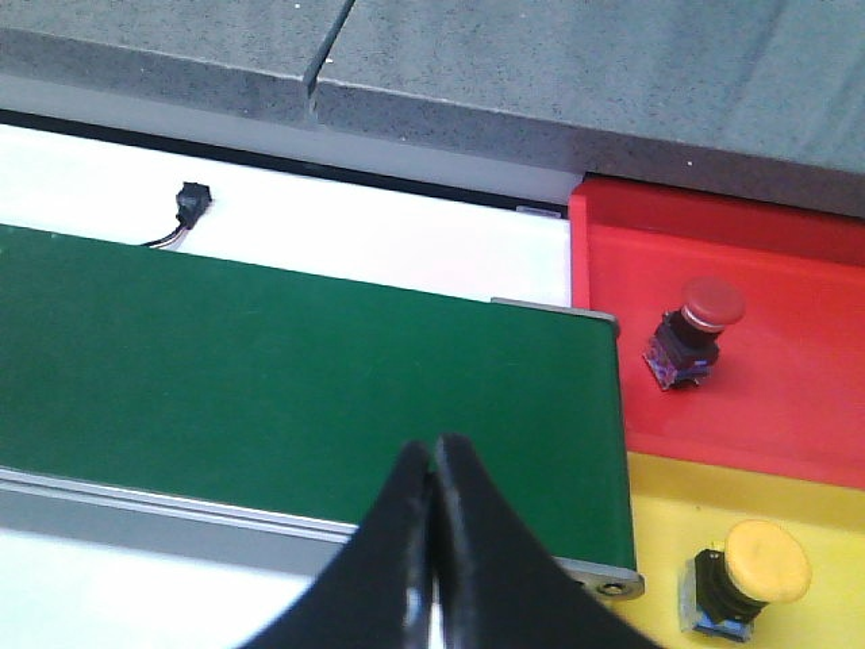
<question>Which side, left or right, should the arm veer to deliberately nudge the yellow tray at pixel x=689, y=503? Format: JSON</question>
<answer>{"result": "right"}</answer>
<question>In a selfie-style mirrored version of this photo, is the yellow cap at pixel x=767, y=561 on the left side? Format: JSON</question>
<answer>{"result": "yes"}</answer>
